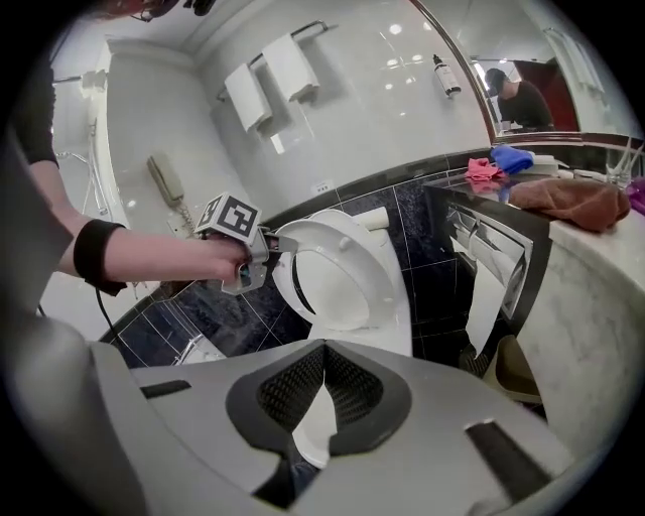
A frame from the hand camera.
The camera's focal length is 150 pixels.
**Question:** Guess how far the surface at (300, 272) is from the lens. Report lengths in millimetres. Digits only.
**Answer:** 595

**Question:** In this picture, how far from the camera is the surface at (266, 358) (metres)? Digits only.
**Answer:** 0.072

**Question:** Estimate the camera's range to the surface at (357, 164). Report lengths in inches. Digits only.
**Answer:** 21.4

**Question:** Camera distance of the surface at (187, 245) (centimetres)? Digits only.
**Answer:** 17.5

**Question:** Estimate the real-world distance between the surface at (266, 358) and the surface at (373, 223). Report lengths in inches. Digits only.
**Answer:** 23.1

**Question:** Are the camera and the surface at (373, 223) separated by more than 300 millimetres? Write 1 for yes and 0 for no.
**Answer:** 1

